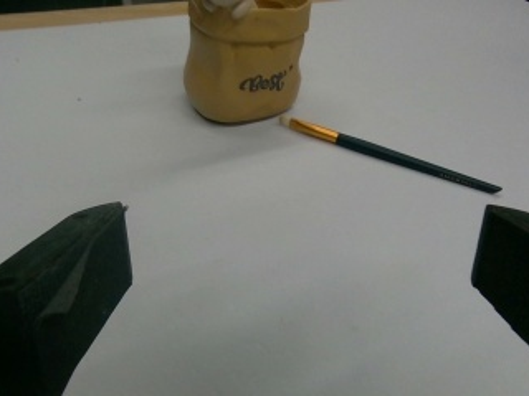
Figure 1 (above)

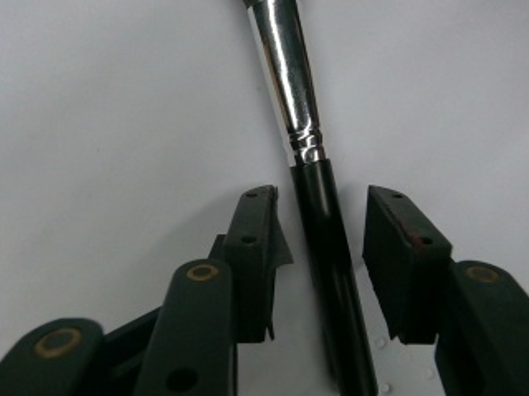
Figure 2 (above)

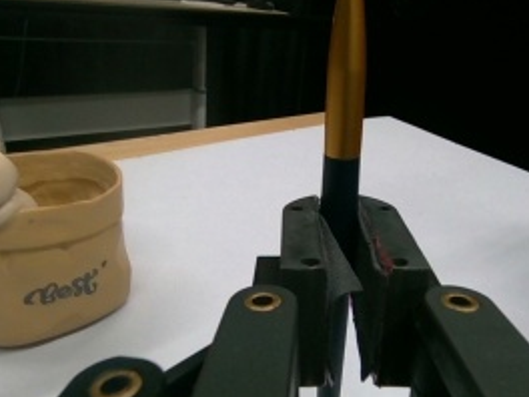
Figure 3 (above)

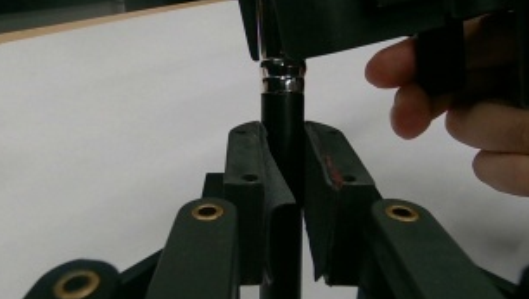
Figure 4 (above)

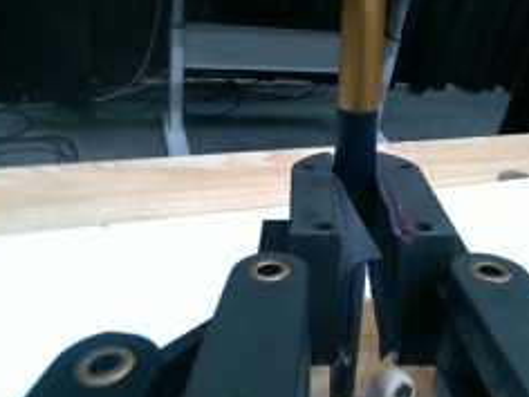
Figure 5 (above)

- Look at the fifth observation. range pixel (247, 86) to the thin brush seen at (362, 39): 80 inches.
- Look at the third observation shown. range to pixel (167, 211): 14 inches.
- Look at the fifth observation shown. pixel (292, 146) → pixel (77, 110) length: 28 inches.
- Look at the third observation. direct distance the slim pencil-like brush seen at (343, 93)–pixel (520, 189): 18 inches.
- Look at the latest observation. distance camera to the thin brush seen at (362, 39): 4 inches.
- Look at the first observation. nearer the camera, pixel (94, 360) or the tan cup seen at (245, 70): Pixel (94, 360).
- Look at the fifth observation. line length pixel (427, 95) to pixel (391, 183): 95 inches.
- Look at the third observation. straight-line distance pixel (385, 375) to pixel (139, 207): 12 inches.
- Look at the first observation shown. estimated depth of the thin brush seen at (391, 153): 9 inches.
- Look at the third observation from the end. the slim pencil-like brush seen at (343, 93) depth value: 4 inches.
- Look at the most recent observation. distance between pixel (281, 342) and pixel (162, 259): 9 inches.
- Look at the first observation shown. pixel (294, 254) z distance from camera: 7 inches.
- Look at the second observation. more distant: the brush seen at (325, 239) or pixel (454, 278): The brush seen at (325, 239).
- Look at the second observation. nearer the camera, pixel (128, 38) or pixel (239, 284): Pixel (239, 284).
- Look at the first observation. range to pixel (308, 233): 8 inches.
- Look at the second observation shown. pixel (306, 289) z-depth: 4 inches.
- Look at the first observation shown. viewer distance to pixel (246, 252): 7 inches.
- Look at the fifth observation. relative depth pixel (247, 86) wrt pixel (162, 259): 71 inches.
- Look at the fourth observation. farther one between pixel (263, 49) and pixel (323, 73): Pixel (323, 73).
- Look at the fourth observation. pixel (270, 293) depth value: 4 inches.
